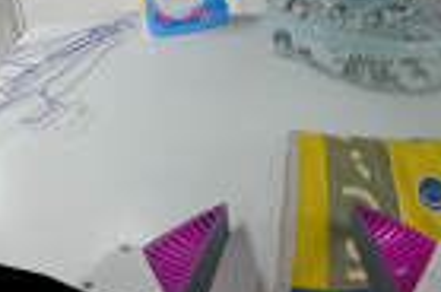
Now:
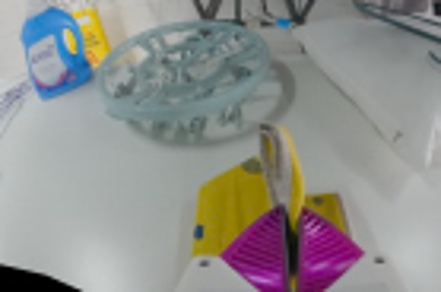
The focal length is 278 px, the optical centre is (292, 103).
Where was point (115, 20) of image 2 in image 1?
out of view
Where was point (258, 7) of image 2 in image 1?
out of view
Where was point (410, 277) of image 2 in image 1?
out of view
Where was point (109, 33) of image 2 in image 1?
hidden
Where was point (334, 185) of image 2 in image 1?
out of view
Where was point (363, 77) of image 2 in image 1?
out of view
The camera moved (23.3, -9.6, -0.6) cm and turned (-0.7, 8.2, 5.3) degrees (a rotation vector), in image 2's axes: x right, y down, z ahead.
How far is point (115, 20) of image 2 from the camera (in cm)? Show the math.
Match in image 1: out of view, so can't triangulate
Estimated depth ≈ 138.4 cm
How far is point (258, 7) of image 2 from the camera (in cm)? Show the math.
Match in image 1: out of view, so can't triangulate
Estimated depth ≈ 134.2 cm
